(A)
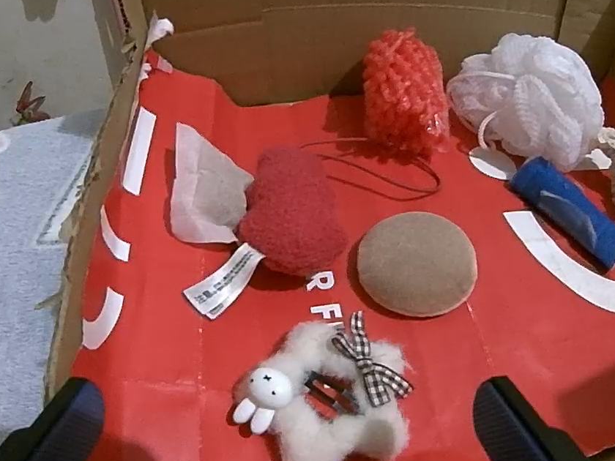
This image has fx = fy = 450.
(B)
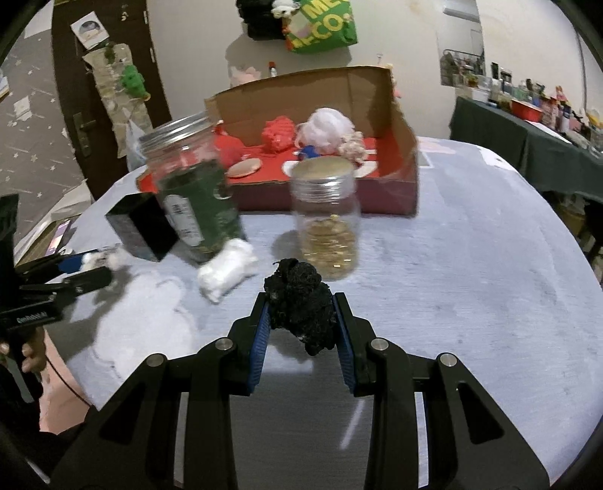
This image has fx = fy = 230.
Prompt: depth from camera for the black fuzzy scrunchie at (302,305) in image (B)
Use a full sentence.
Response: Looking through the camera, the black fuzzy scrunchie at (302,305) in image (B) is about 10.3 centimetres away.

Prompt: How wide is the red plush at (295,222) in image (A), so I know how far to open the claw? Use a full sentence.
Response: A gripper closing on the red plush at (295,222) in image (A) needs an opening of about 4.4 centimetres.

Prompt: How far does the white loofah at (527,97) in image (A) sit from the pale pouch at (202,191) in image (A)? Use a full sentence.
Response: Measured point to point, the pale pouch at (202,191) in image (A) and the white loofah at (527,97) in image (A) are 18.3 centimetres apart.

